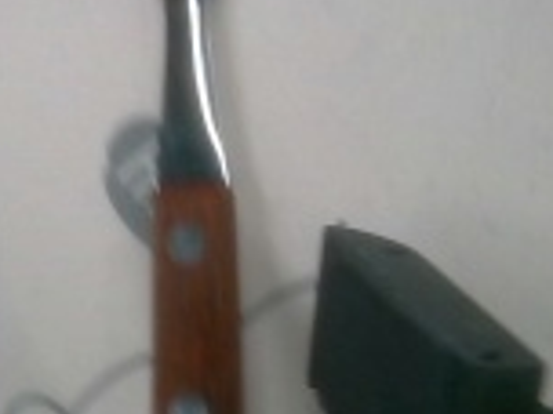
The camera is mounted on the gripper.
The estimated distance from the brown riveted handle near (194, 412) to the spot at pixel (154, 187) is 0.047 meters.
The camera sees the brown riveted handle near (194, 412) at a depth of 0.110 meters.
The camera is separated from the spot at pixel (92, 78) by 0.151 meters.
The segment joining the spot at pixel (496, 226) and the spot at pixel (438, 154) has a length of 0.015 meters.
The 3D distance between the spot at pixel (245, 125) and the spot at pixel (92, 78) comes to 0.032 meters.
